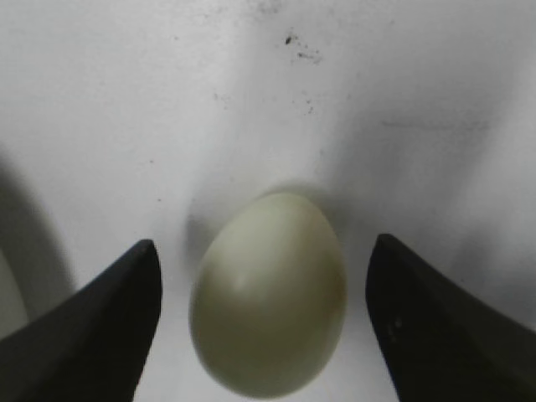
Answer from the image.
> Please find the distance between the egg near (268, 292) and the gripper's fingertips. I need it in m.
0.015
